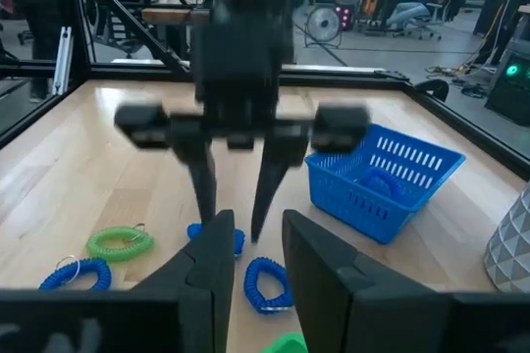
### Along the gripper's pointing direction, how far is the fingertip plane from the blue basket located at (365, 192) in meters?
approximately 0.184 metres

### If I'm the end effector, what's the offset to the white patterned plant pot located at (511, 255) from my fingertips in meters?
0.220 metres to the right / 0.092 metres down / 0.120 metres forward

### In image terms, is the blue basket located at (365, 192) left of the end effector? Return a boolean.
false

